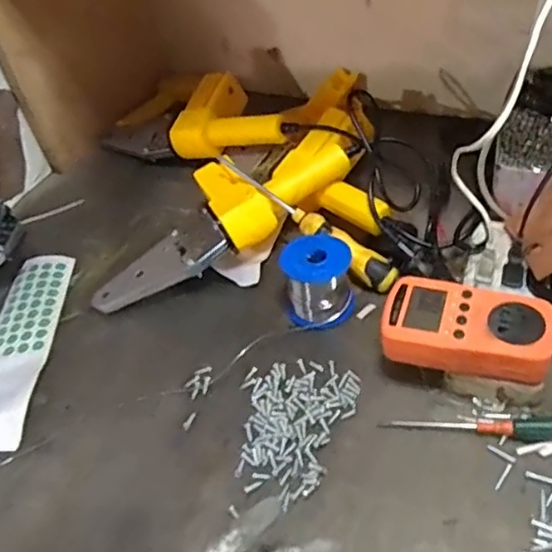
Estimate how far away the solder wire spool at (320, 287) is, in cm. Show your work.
Edge pixels: (320, 232), (320, 330)
Actual size ≈ 9.0 cm
Size in pixels = 330 - 232 = 98 px
Focal length ≈ 590 px
Distance = focal length * actual size / size in pixels = 590 * 9.0 / 98 = 54.2 cm
